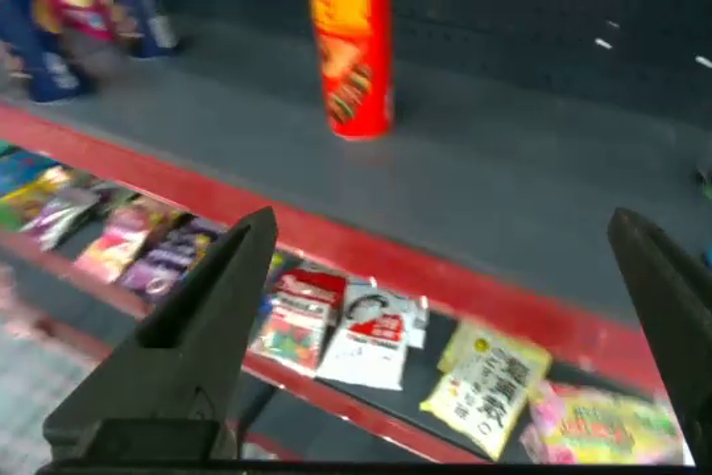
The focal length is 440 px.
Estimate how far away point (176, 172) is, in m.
0.41
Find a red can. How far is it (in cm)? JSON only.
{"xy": [352, 66], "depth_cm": 37.9}
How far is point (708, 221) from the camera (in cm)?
36.3
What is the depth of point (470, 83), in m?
0.53
